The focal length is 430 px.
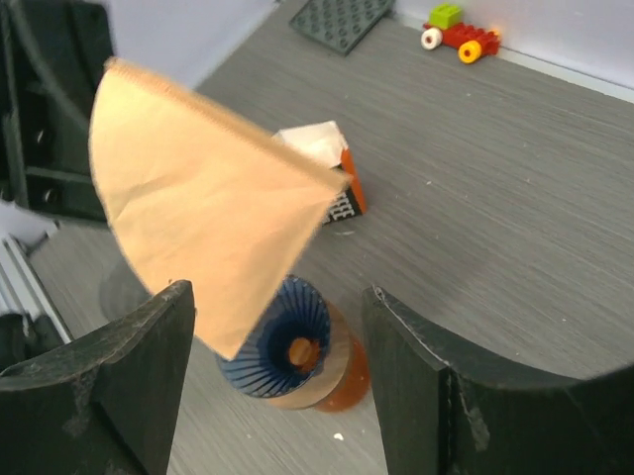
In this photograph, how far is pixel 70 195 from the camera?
0.684 ft

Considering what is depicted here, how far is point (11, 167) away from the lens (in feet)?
0.649

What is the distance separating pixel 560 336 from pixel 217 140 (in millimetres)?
410

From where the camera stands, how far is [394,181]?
573mm

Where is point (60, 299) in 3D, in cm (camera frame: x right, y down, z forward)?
(-41.2, 9.9, 65.4)

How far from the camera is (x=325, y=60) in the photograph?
708 mm

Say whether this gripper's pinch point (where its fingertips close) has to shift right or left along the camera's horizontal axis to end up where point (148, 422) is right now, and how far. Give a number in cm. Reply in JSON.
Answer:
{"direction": "left", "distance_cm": 2.6}

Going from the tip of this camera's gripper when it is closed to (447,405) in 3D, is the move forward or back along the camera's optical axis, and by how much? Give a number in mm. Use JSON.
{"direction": "back", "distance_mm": 73}

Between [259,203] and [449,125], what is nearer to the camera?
[259,203]

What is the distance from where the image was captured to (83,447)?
6.6 centimetres

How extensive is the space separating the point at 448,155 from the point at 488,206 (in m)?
0.089

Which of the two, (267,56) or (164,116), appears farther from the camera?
(267,56)

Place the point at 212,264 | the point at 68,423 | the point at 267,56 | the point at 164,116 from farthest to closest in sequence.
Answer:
the point at 267,56
the point at 212,264
the point at 164,116
the point at 68,423

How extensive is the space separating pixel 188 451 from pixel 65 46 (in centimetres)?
46.3

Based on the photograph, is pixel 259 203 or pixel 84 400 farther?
pixel 259 203

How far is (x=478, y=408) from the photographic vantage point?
64 mm

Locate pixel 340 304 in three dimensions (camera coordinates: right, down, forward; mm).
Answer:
(27, 81, 520)

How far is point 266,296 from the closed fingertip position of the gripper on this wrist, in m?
0.060

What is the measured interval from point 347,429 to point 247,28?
722 mm

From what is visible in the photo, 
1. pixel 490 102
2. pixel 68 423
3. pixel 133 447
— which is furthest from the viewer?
pixel 490 102

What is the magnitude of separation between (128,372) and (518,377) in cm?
7.4

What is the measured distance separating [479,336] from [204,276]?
13.88 inches

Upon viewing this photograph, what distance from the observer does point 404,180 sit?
0.568 meters

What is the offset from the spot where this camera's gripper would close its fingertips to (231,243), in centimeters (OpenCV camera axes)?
(-2.6, -1.7, 4.8)

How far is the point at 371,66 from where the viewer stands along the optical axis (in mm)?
672

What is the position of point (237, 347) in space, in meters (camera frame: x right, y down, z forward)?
(-0.042, 0.058, 0.221)

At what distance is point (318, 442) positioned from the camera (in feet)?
1.506
